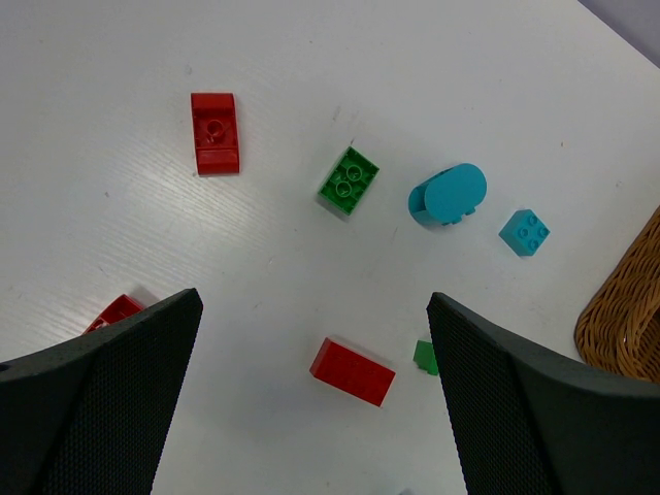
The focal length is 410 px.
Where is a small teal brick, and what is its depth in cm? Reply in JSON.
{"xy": [526, 232], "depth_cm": 36.6}
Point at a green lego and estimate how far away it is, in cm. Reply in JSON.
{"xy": [344, 186], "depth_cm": 32.8}
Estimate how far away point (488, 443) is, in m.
0.095
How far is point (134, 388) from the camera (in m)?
0.102
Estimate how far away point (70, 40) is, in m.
0.292
